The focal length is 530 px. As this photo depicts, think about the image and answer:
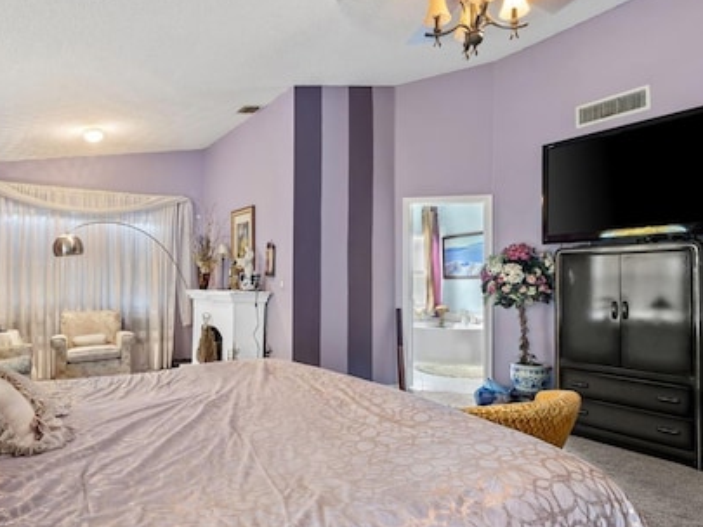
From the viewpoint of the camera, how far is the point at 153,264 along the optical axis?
6464mm

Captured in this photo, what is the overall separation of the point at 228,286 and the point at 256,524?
17.1ft

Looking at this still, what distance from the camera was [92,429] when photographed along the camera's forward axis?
5.39 feet

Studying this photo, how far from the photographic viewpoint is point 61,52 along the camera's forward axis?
3.30 metres

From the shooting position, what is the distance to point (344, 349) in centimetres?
505

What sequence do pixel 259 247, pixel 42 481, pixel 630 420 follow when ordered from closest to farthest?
pixel 42 481 < pixel 630 420 < pixel 259 247

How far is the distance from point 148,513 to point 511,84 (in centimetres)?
469

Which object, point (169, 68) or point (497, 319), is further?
point (497, 319)

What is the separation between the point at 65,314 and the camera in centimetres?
572

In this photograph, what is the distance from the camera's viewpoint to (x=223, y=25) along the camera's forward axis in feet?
11.2

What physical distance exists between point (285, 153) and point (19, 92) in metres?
2.34

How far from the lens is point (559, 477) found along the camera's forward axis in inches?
53.7

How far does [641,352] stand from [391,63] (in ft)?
9.53

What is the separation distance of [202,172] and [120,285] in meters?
1.85

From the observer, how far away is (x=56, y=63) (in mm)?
3442

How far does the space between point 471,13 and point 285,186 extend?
285 centimetres

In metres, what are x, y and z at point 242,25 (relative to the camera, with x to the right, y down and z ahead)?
(-0.75, -1.61, 3.46)

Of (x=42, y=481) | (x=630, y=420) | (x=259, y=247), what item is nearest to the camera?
(x=42, y=481)

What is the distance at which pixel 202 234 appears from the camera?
22.1 feet

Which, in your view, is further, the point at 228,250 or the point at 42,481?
the point at 228,250

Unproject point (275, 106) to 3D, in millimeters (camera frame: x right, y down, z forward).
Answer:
(-799, -1601, 5282)

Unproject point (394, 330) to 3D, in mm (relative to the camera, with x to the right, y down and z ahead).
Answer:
(387, 642, 5164)

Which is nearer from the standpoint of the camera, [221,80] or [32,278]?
[221,80]
